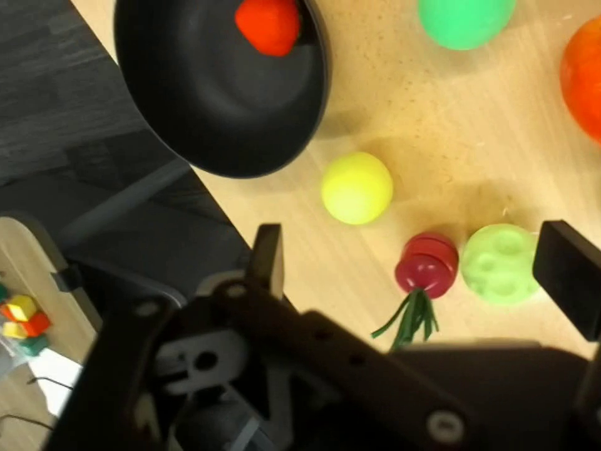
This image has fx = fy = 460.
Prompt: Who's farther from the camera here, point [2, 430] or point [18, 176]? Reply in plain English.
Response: Of point [2, 430] and point [18, 176], the more distant from the viewpoint is point [18, 176].

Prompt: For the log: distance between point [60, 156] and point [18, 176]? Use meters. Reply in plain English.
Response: Between point [60, 156] and point [18, 176], the distance is 0.28 m.

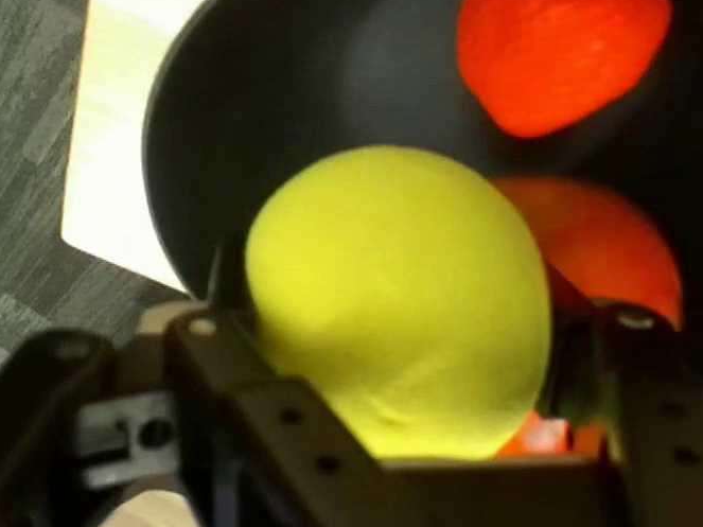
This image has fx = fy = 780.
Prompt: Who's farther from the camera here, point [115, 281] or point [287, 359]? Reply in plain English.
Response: Of point [115, 281] and point [287, 359], the more distant from the viewpoint is point [115, 281].

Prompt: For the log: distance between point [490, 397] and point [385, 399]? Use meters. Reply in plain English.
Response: Between point [490, 397] and point [385, 399], the distance is 0.02 m.

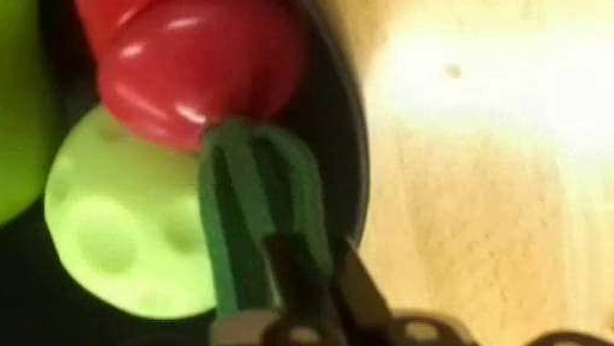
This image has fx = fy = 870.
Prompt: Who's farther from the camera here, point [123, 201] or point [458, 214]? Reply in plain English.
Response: Of point [123, 201] and point [458, 214], the more distant from the viewpoint is point [458, 214].

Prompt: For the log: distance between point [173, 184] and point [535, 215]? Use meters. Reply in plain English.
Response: Between point [173, 184] and point [535, 215], the distance is 0.12 m.

